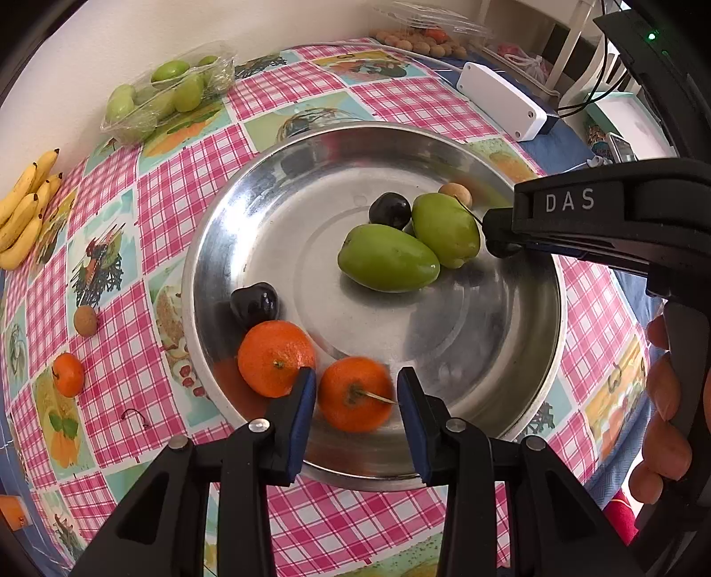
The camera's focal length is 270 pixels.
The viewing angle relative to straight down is 19°.
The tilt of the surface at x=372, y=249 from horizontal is 13°.
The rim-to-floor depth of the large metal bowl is 0.031 m.
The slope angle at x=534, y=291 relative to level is 66°.
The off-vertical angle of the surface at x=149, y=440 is 90°.
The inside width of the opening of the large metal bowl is 0.218 m.
